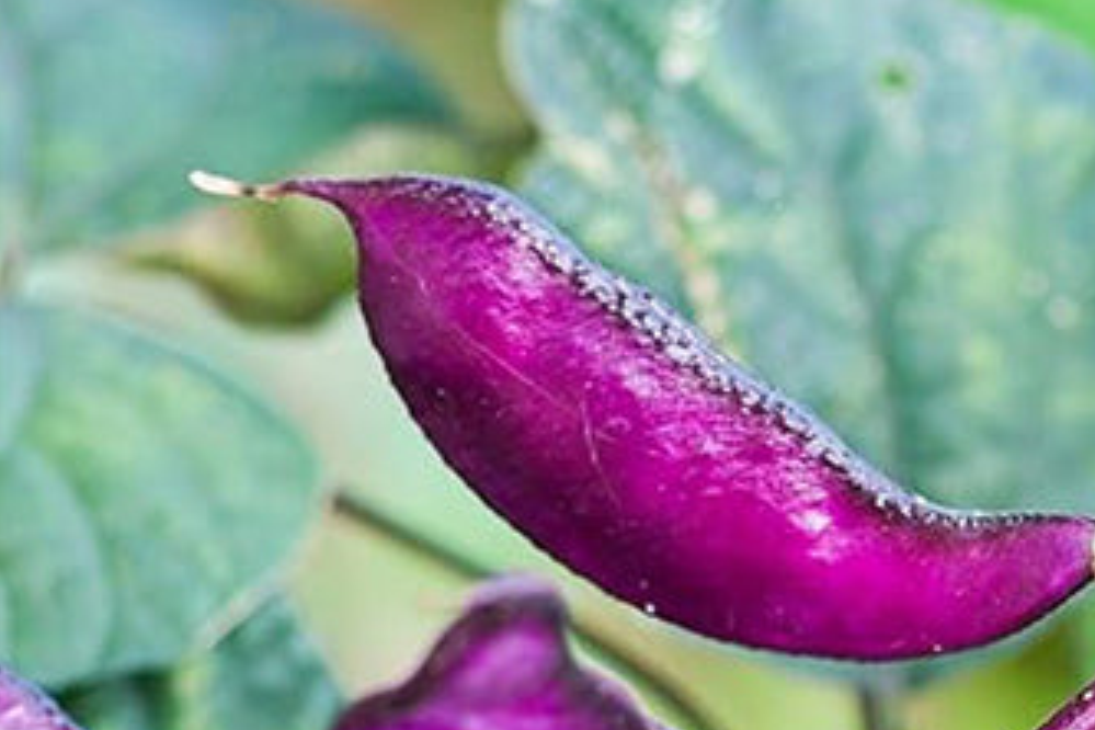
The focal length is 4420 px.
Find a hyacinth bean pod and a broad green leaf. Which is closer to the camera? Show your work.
Hyacinth bean pod: pixel (669, 445), depth: about 35.1 cm
Broad green leaf: pixel (886, 189), depth: about 52.3 cm
Depths: 35.1 < 52.3
Closer: hyacinth bean pod
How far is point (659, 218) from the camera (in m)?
0.51
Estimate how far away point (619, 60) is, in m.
0.51
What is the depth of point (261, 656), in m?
0.50
